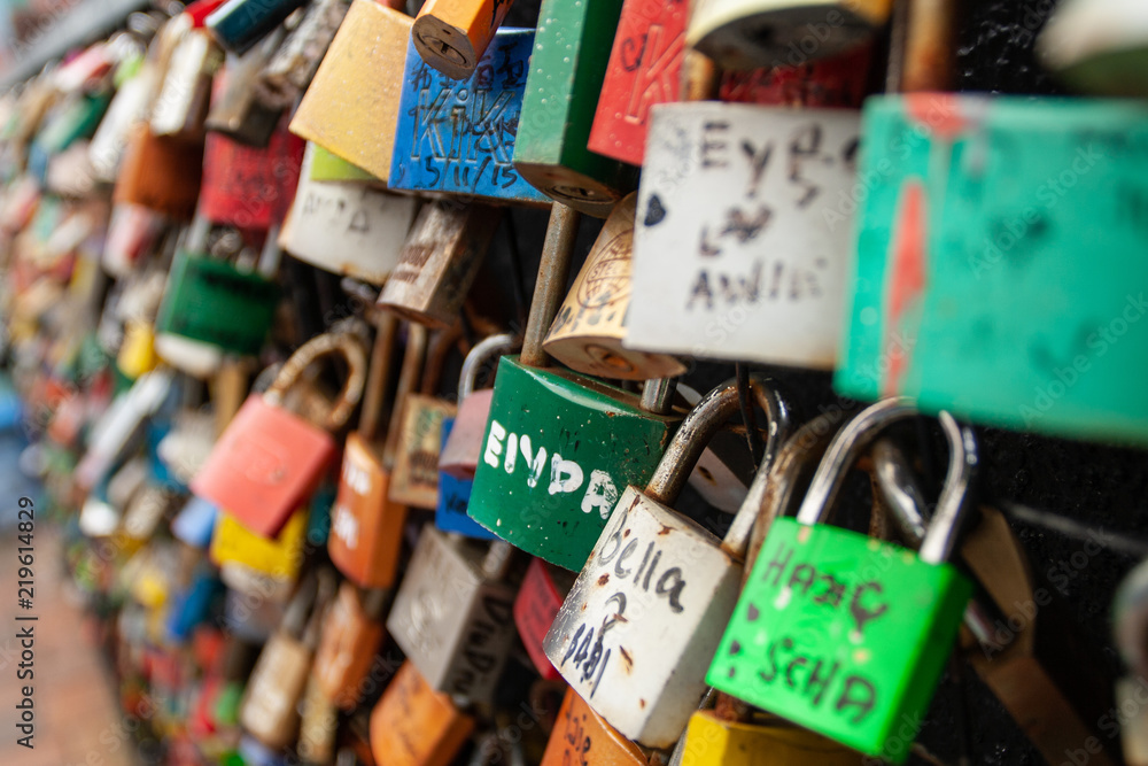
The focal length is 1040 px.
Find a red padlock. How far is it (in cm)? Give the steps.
Location: (280, 443)
Endpoints: (230, 512), (356, 338)
Size in the image = sqrt((356 - 230)^2 + (512 - 338)^2) = 215 px
Actual size: about 7.1 cm
Depth = focal length * actual size / size in the image = 1040 * 7.1 / 215 = 34.3 cm
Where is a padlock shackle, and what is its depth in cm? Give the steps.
Location: (550, 283)
Endpoints: (530, 366), (567, 207)
Size in the image = sqrt((567 - 530)^2 + (366 - 207)^2) = 163 px
Actual size: about 3.6 cm
Depth = focal length * actual size / size in the image = 1040 * 3.6 / 163 = 23.0 cm
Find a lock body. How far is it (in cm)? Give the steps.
Location: (743, 233)
Endpoints: (724, 357), (763, 107)
Size in the image = sqrt((763 - 724)^2 + (357 - 107)^2) = 253 px
Actual size: about 3.7 cm
Depth = focal length * actual size / size in the image = 1040 * 3.7 / 253 = 15.2 cm
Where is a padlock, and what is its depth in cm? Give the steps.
Location: (657, 589)
Endpoints: (609, 720), (736, 386)
Size in the image = sqrt((736 - 609)^2 + (720 - 386)^2) = 357 px
Actual size: about 6.3 cm
Depth = focal length * actual size / size in the image = 1040 * 6.3 / 357 = 18.4 cm
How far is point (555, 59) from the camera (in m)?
0.187
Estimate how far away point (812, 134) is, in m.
0.151
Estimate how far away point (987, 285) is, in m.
0.129
